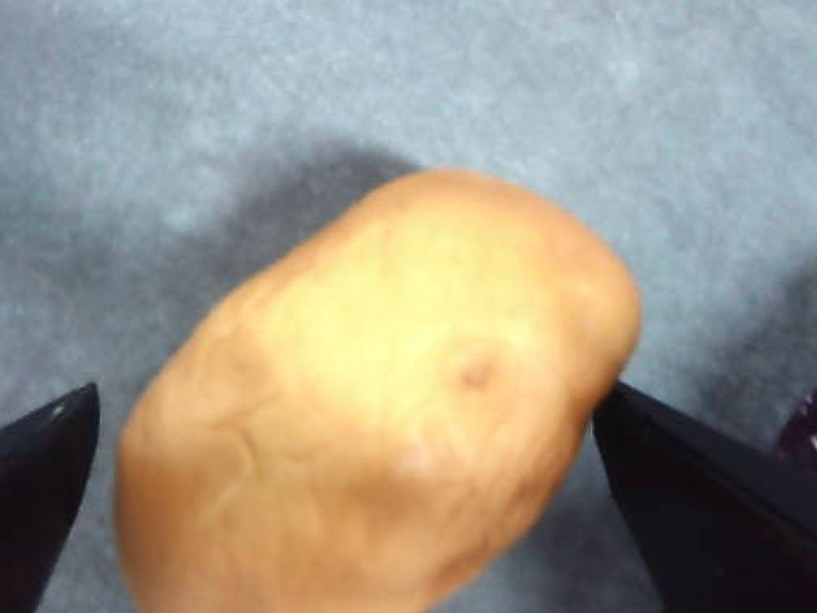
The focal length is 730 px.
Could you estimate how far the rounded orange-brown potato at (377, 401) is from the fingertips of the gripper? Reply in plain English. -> From the end effector fingertips to the rounded orange-brown potato at (377, 401) it is 28 millimetres.
